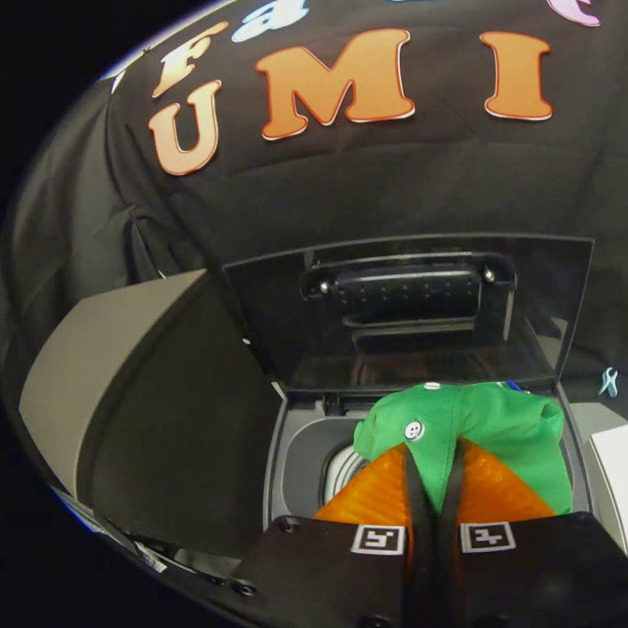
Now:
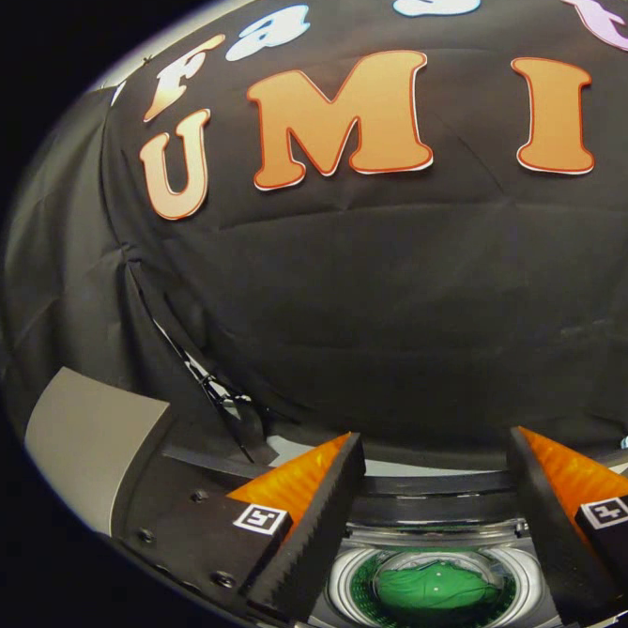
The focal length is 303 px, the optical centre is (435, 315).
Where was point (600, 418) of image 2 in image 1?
[580, 347]
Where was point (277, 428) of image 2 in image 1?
[275, 372]
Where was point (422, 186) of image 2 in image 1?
[406, 130]
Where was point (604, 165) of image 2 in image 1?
[560, 113]
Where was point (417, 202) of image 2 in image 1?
[401, 143]
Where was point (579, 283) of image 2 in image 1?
[545, 211]
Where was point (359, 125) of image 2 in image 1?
[354, 86]
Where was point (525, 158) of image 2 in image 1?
[491, 107]
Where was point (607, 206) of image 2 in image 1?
[567, 146]
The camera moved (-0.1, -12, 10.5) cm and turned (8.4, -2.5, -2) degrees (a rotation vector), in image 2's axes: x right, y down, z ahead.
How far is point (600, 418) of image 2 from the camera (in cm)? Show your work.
Same point in image 1: (580, 347)
Lens distortion: too large to triangulate
Estimated depth ≈ 90.9 cm
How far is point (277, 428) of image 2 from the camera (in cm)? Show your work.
Same point in image 1: (275, 372)
Lens distortion: too large to triangulate
Estimated depth ≈ 116.7 cm
